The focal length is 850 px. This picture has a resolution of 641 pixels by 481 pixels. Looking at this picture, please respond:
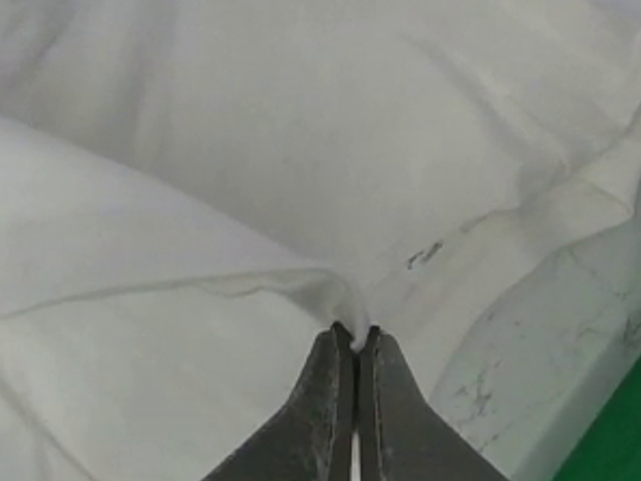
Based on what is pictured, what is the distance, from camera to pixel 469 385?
1.139 feet

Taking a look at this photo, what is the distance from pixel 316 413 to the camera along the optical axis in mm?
103

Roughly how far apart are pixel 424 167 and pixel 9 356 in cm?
16.4

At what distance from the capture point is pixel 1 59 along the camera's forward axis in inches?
11.23

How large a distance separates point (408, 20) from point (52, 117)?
135 mm

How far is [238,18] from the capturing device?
0.998ft

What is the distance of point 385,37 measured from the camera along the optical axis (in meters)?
0.32

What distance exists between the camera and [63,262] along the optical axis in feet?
0.80

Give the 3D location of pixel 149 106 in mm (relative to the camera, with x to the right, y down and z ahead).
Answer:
(-59, -47, 300)

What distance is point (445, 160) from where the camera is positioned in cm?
33.2

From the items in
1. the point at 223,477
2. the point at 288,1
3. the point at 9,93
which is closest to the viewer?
the point at 223,477

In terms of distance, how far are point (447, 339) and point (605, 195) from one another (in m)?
0.09

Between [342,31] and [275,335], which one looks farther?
[342,31]

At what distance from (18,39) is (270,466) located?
237 millimetres

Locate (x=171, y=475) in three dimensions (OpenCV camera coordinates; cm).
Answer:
(-5.2, 8.3, 30.1)

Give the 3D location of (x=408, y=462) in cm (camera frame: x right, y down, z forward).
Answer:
(0.9, 2.3, 8.8)

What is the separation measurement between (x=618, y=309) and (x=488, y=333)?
0.06 meters

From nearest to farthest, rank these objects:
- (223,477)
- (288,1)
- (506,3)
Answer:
(223,477)
(288,1)
(506,3)

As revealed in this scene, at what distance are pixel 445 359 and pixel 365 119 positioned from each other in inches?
4.01

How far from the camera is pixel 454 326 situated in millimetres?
341

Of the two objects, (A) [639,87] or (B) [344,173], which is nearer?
(B) [344,173]

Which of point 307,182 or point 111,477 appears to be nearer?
point 111,477

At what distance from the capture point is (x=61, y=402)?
0.29 metres
